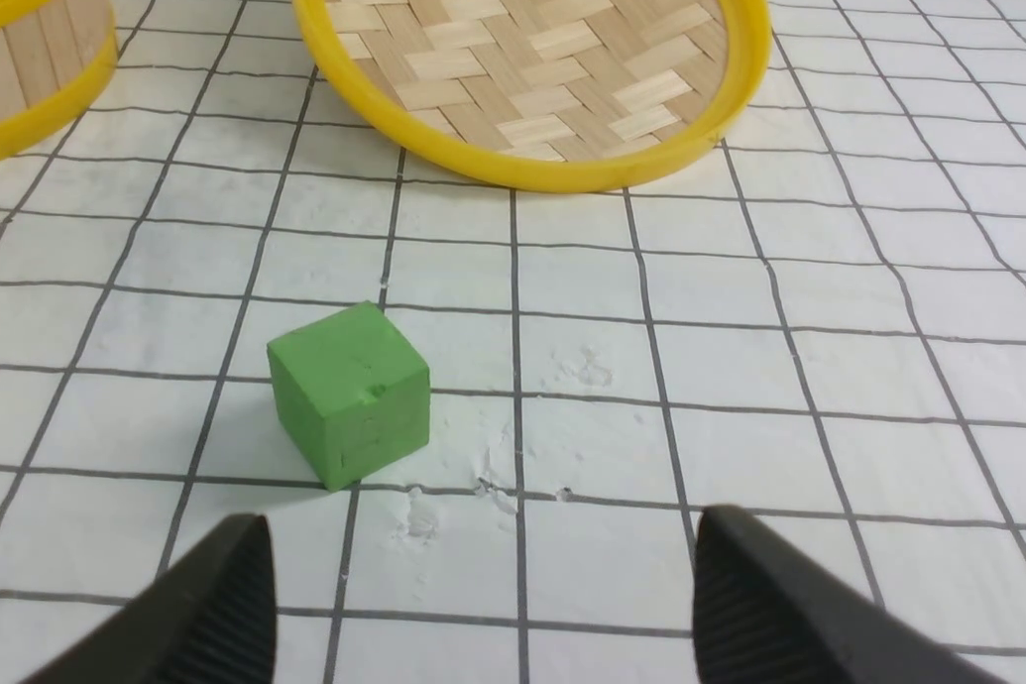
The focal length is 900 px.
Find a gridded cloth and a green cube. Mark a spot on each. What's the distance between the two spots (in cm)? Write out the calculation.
Gridded cloth: at (750, 333), depth ≈ 31.8 cm
Green cube: at (345, 363), depth ≈ 25.0 cm
Difference across the image ≈ 13.6 cm
Depth difference = 31.8 - 25.0 = 6.8 cm
Distance = sqrt(difference across the image^2 + depth difference^2) = sqrt(13.6^2 + 6.8^2) = 15.2 cm
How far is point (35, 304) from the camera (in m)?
0.314
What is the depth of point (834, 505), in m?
0.264
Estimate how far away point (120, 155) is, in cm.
38.4
